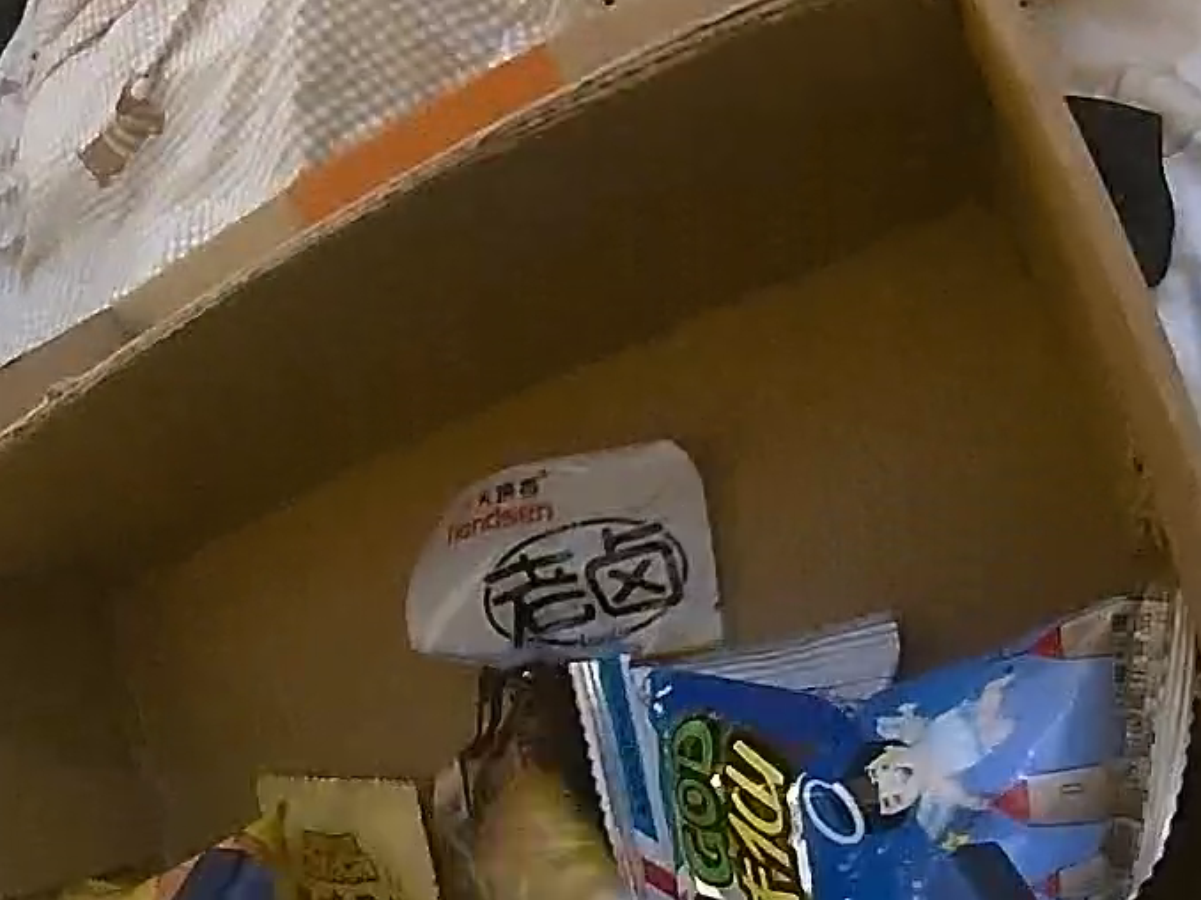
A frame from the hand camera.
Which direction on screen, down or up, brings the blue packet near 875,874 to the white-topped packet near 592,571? Up.
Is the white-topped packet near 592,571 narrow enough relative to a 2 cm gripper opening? No.
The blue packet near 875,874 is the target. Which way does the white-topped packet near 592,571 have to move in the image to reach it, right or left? Right.
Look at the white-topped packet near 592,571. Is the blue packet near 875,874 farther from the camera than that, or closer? Closer.
